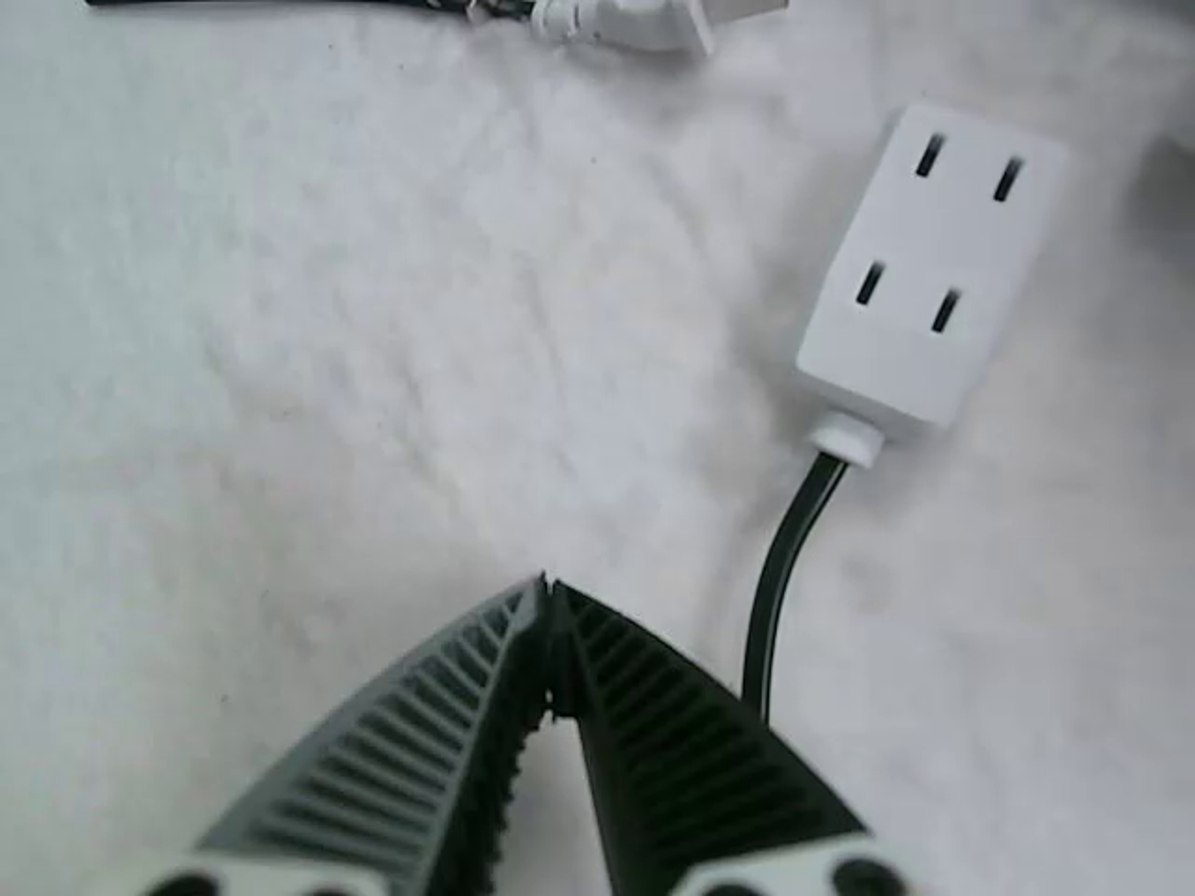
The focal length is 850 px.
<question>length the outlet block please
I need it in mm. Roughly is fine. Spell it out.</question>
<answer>forty-five millimetres</answer>
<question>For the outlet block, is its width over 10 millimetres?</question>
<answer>yes</answer>
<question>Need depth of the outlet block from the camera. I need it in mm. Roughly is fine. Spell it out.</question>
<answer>one hundred twenty-one millimetres</answer>
